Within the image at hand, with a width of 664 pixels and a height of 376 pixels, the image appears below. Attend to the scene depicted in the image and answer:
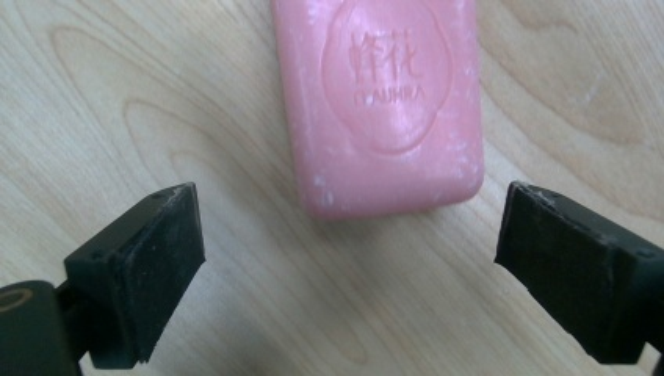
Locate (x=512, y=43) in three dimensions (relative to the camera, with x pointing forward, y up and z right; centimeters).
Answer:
(11.3, 4.9, 6.1)

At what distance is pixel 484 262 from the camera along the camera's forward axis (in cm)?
11.9

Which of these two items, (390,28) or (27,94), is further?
(27,94)

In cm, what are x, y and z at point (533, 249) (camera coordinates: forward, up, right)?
(7.9, -1.5, 4.7)

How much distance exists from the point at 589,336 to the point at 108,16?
0.496 feet

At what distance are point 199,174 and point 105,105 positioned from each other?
0.038 m

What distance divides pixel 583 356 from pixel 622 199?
5.9cm

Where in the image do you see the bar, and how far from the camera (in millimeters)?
(382, 101), 81 millimeters

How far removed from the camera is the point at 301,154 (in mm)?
86

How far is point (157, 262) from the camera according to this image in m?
0.067

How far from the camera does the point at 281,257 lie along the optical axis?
0.115m

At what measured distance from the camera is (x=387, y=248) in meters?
0.115

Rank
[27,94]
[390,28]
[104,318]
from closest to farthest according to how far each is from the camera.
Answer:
[104,318]
[390,28]
[27,94]

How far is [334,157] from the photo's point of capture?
0.082 metres

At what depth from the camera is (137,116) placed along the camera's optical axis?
11.0 centimetres

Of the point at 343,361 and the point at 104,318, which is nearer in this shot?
the point at 104,318

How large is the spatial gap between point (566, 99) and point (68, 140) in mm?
168

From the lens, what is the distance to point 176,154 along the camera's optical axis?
4.39 inches
